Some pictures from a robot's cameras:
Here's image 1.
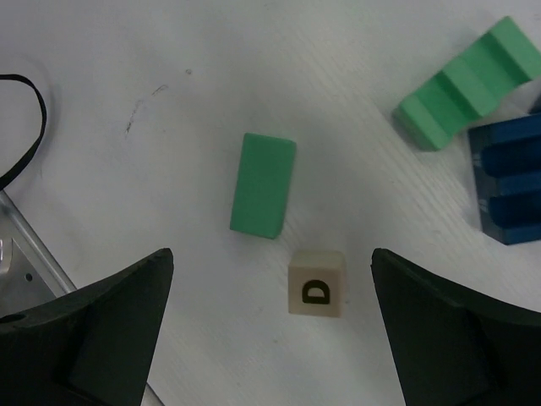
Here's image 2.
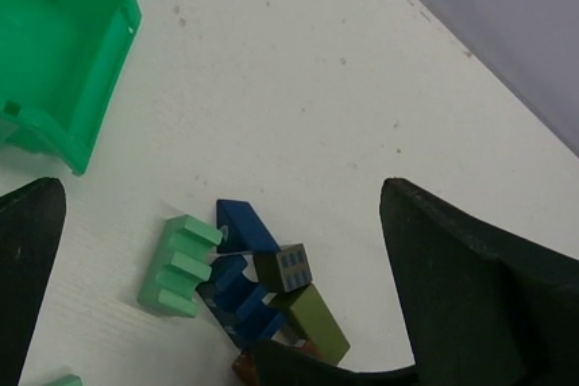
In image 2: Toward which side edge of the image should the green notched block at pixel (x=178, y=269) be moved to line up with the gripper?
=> right
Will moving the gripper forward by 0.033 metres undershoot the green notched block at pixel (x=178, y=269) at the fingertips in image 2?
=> yes
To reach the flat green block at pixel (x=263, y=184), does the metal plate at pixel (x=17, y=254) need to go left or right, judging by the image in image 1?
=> right
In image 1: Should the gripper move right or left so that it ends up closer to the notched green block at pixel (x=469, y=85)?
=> right
